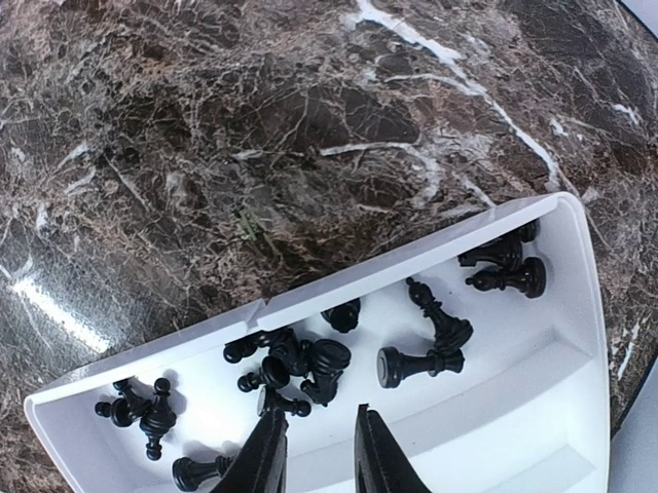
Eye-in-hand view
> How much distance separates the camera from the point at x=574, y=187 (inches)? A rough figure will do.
6 in
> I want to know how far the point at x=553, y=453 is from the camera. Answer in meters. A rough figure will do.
0.15 m
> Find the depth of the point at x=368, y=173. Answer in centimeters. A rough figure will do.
16 cm
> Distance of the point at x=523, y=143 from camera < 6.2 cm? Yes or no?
no
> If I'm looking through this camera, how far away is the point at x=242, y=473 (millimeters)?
62 mm
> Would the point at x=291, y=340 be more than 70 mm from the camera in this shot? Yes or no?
yes
